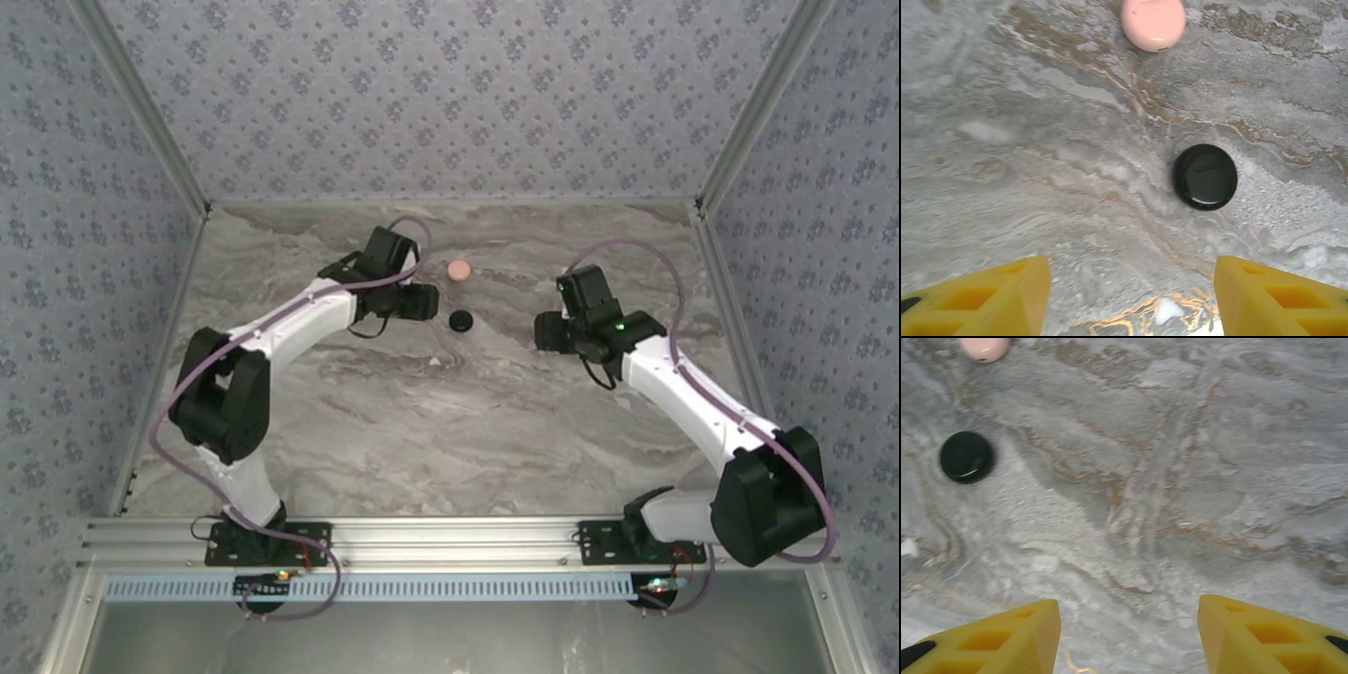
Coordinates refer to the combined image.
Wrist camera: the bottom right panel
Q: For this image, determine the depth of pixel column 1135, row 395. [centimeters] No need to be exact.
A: 25 cm
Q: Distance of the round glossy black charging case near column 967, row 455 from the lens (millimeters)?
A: 241 mm
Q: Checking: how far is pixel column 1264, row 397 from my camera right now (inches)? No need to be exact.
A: 9 in
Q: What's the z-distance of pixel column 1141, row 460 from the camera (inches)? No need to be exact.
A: 9 in
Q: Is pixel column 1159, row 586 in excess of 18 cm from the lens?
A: yes
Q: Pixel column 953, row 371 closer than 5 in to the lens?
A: no
